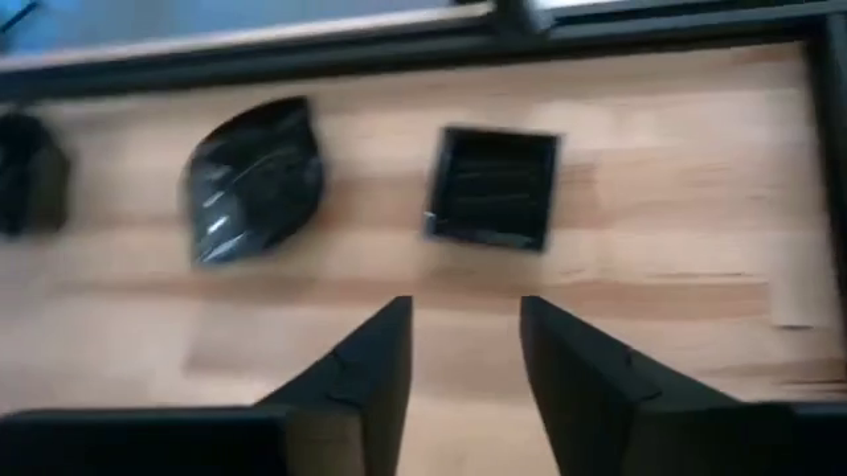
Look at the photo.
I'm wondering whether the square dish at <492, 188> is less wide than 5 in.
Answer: yes
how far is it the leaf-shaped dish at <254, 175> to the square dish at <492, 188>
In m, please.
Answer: 0.133
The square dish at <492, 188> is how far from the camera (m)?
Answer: 0.224
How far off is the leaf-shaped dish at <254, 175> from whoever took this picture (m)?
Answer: 0.241
